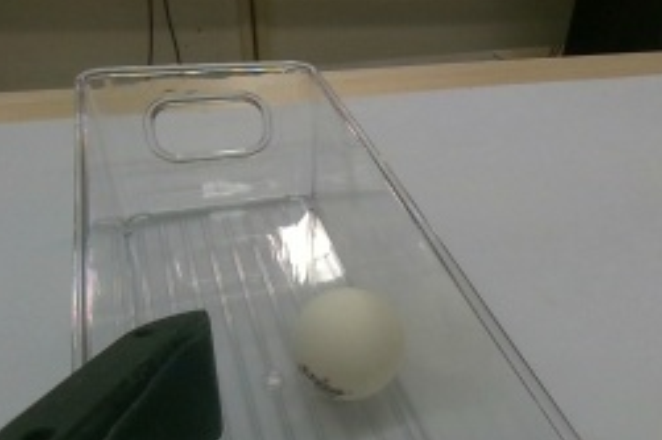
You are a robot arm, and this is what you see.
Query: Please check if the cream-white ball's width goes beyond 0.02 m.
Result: Yes
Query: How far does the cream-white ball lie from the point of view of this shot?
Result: 0.194 m
